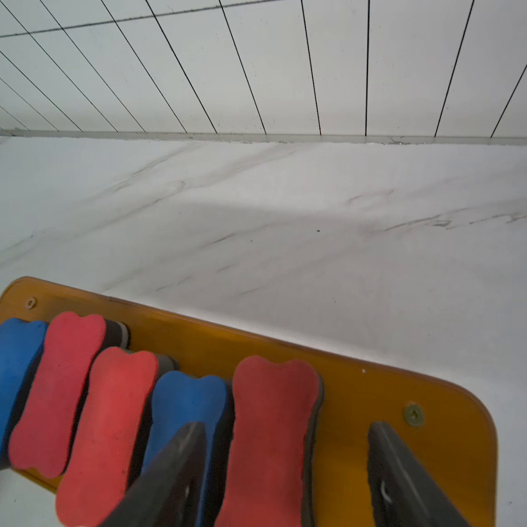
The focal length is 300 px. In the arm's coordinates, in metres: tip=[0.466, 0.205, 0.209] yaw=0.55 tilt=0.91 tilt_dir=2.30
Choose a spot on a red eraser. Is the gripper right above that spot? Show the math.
Red eraser: pixel (276, 391)
Going straight down, the gripper lands at: (302, 434)
Gap right in the image ≈ -0.010 m
Gap up in the image ≈ 0.014 m
Image right, in the arm's axes = (cos(yaw), sin(yaw)) = (cos(0.55), sin(0.55)) = (0.853, 0.523)
Image up, in the arm's axes = (-sin(yaw), cos(yaw)) = (-0.523, 0.853)
Move = gap right × image right + gap up × image up = -0.010 × (0.853, 0.523) + 0.014 × (-0.523, 0.853) = (-0.016, 0.007) m
New position = tip + move = (0.466, 0.205) + (-0.016, 0.007) = (0.450, 0.212) m
Length of the move = √((-0.016)² + 0.007²) = 0.017 m
Lined up (within 0.02 m)? 0.017 < 0.02, so yes
